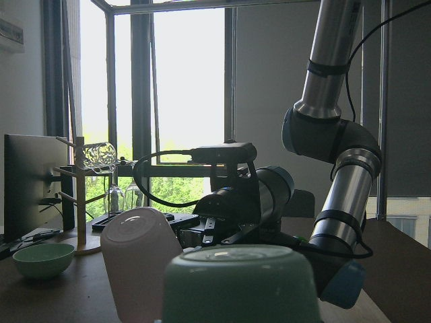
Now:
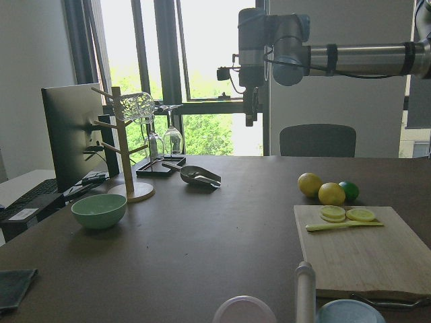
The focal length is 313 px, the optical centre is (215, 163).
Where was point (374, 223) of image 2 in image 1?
hidden
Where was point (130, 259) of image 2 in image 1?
[67, 308]
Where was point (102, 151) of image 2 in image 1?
[60, 203]
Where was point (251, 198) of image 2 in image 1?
hidden
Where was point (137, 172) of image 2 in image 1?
[93, 226]
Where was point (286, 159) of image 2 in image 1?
hidden
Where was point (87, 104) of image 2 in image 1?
[51, 155]
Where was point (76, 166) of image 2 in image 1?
[28, 216]
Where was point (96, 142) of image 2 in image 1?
[55, 194]
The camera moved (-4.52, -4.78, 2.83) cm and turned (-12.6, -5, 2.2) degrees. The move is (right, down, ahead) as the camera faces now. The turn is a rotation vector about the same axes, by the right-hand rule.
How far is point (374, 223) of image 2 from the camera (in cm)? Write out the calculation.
In image 1: hidden, so can't triangulate
Estimated depth ~ 70.3 cm
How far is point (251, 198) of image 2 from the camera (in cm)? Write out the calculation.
In image 1: hidden, so can't triangulate
Estimated depth ~ 92.0 cm
